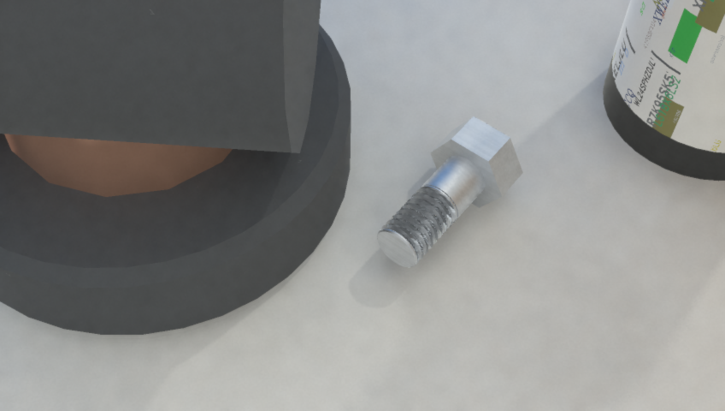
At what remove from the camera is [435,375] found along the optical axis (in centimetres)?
28.2

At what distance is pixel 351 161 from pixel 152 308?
0.302 ft

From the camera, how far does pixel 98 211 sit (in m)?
0.272

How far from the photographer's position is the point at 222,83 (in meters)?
0.217

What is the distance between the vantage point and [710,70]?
0.291 meters

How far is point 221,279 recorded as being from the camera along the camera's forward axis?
27.3cm

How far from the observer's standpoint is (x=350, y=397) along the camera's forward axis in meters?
0.278

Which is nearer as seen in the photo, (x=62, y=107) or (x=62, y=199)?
(x=62, y=107)

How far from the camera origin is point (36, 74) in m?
0.219

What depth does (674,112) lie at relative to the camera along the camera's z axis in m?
0.311

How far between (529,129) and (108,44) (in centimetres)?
17.4

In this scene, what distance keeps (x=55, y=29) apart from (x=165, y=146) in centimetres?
5.9

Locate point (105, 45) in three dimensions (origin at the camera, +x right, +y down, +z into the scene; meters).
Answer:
(-0.058, -0.036, 0.213)

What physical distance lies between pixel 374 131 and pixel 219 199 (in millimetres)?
82

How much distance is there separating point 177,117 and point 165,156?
0.039 m

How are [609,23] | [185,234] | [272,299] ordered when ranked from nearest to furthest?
[185,234] < [272,299] < [609,23]

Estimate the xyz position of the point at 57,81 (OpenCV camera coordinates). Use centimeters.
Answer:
(-7.1, -2.9, 22.0)

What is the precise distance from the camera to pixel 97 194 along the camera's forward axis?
276mm

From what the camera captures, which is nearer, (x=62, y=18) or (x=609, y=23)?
(x=62, y=18)

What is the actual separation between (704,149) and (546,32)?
84 millimetres

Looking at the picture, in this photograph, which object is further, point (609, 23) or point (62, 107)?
point (609, 23)

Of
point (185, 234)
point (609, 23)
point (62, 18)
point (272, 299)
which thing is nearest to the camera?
point (62, 18)

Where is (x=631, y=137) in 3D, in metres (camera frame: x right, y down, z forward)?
(0.095, -0.024, 0.334)
